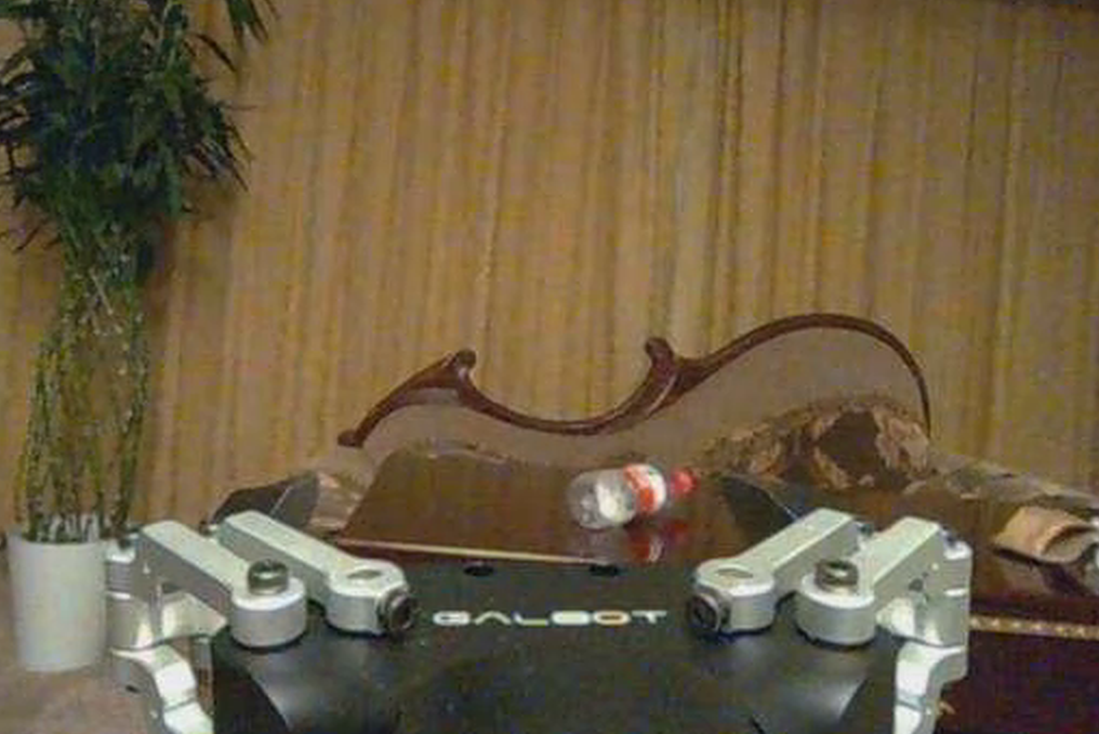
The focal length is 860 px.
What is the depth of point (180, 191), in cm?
219.1
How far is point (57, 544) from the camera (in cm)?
223.4
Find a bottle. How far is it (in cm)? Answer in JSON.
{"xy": [602, 496], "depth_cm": 97.1}
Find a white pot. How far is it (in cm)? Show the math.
Pixel: (55, 579)
Opposite edges: (56, 544), (56, 670)
Size in pixels = 670 - 544 = 126 px
Physical size ≈ 33.9 cm
Depth = focal length * physical size / size in pixels = 860 * 33.9 / 126 = 231.4 cm
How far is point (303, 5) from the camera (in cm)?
297.4
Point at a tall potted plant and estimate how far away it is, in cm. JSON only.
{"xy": [102, 120], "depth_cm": 220.1}
